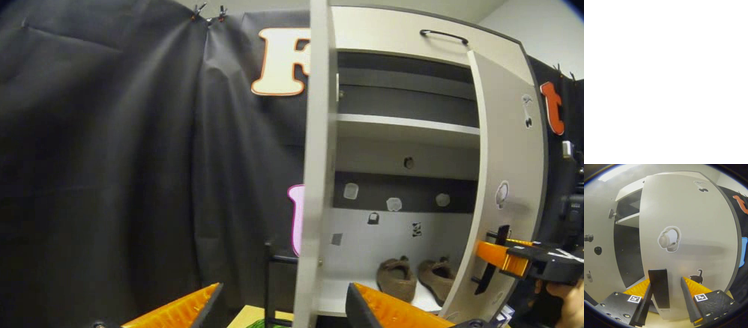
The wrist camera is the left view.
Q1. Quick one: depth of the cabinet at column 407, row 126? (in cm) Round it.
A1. roughly 42 centimetres

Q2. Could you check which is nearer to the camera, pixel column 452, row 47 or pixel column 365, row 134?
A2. pixel column 452, row 47

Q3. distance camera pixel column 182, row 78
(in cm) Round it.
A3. roughly 62 centimetres

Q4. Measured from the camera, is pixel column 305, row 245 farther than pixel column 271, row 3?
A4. no

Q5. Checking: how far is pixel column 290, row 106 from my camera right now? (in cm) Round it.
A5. roughly 72 centimetres

